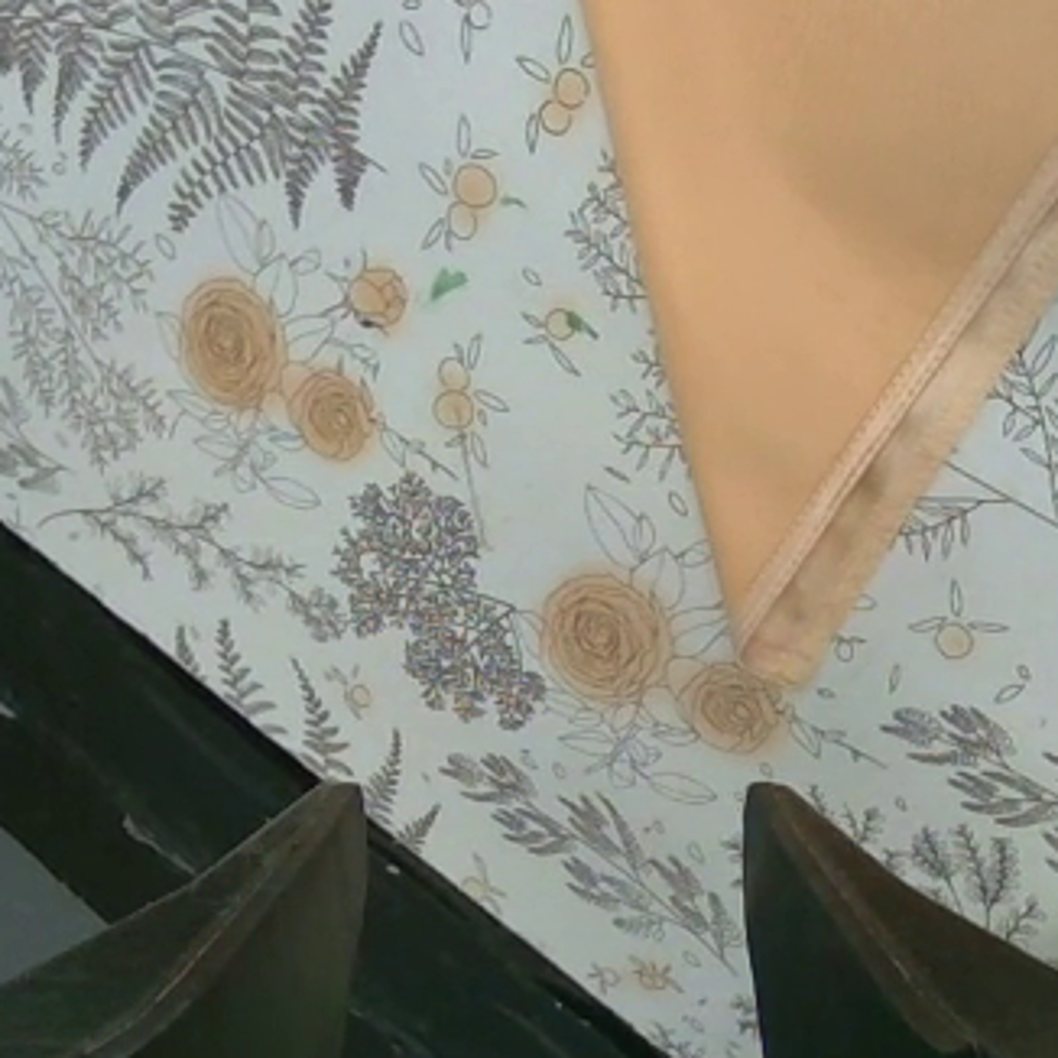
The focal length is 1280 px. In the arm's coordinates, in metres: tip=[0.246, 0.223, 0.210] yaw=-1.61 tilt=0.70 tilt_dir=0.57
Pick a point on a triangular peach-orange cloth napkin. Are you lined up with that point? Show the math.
Triangular peach-orange cloth napkin: pixel (897, 73)
Going straight down, the gripper lands at: (904, 503)
Error right in the image ≈ -0.008 m
Error up in the image ≈ 0.099 m
Image right, in the arm's axes = (cos(yaw), sin(yaw)) = (cos(-1.61), sin(-1.61)) = (-0.039, -0.999)
Image up, in the arm's axes = (-sin(yaw), cos(yaw)) = (0.999, -0.039)
Move = error right · image right + error up · image up = -0.008 · (-0.039, -0.999) + 0.099 · (0.999, -0.039) = (0.099, 0.004) m
Goal = tip + move = (0.246, 0.223) + (0.099, 0.004) = (0.345, 0.227) m
Distance to move = √(0.099² + 0.004²) = 0.099 m
Lined up (within 0.02 m)? 0.099 ≥ 0.02, so no
